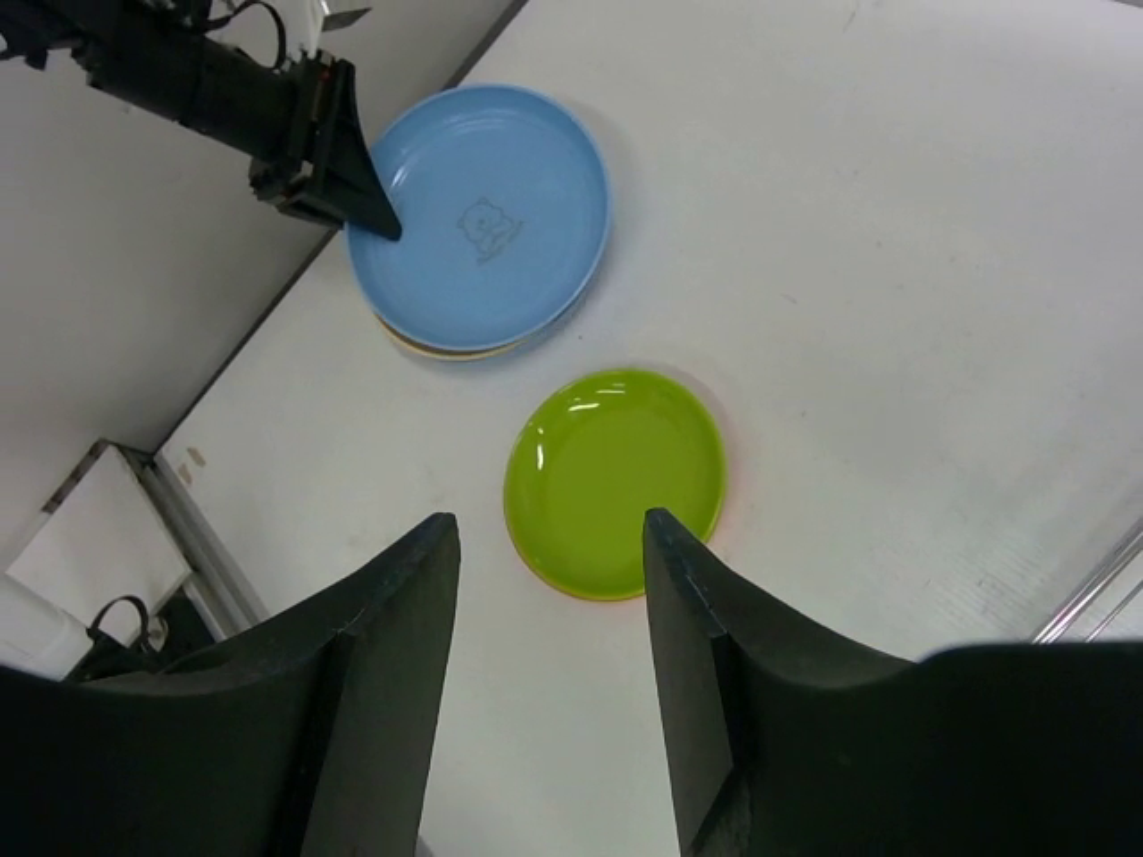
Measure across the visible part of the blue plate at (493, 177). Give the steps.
Real size ≈ 20.6 cm
Edges: (444, 349), (519, 90)
Size in pixels = √((519 − 444)² + (349 − 90)²) = 270 px
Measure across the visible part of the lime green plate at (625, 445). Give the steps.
Real size ≈ 15.1 cm
Edges: (521, 557), (702, 405)
Size in pixels = √((702 − 521)² + (557 − 405)²) = 236 px
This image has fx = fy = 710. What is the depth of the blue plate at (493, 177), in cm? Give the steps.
Depth = focal length × real size ÷ size in pixels = 710 × 20.6 ÷ 270 = 54.2 cm
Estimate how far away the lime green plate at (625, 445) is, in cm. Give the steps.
Depth = focal length × real size ÷ size in pixels = 710 × 15.1 ÷ 236 = 45.4 cm
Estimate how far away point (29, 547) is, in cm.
68.6
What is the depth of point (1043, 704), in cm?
3.2
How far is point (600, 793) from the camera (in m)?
0.412
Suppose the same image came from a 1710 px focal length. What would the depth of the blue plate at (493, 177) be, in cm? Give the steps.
Depth = focal length × real size ÷ size in pixels = 1710 × 20.6 ÷ 270 = 130.5 cm
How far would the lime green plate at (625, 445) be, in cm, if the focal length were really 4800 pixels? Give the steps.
Depth = focal length × real size ÷ size in pixels = 4800 × 15.1 ÷ 236 = 307.1 cm
